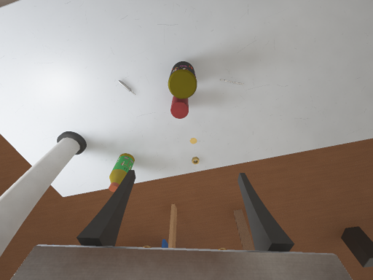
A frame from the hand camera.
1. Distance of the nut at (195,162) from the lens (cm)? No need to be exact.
I'd estimate 65 cm.
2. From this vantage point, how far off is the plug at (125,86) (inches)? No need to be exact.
Approximately 19 in.
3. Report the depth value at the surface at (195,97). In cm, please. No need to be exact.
52 cm.
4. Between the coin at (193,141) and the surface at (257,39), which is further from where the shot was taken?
The coin at (193,141) is further away.
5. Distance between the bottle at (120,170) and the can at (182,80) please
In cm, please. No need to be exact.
The distance is about 36 cm.
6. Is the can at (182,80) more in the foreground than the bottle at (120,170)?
yes
